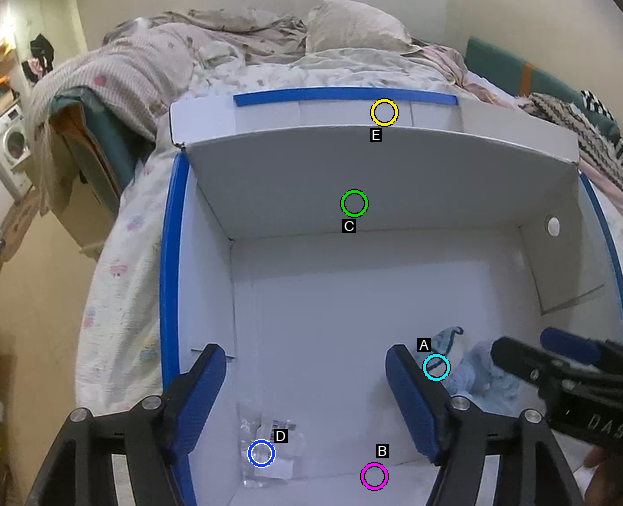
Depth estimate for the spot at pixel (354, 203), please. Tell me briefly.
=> It's about 21cm away.
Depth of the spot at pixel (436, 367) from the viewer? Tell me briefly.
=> 17cm from the camera.
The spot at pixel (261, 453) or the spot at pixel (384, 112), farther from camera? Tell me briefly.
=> The spot at pixel (384, 112) is further.
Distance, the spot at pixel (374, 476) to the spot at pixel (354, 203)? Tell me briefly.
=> The distance is about 22cm.
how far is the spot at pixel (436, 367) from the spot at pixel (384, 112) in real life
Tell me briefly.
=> Roughly 34cm.
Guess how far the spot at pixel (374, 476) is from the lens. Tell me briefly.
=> The depth is 16cm.
